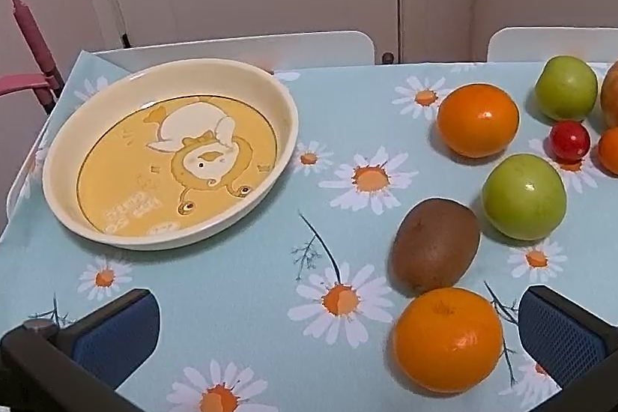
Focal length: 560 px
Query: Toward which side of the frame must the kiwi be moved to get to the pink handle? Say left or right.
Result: Left.
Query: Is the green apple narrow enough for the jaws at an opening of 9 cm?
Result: Yes.
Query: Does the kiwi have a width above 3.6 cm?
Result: Yes.
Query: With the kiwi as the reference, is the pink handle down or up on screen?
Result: Up.
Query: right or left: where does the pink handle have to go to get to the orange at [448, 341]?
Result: Right.
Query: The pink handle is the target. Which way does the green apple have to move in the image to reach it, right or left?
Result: Left.
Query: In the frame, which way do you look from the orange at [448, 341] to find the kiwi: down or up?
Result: Up.
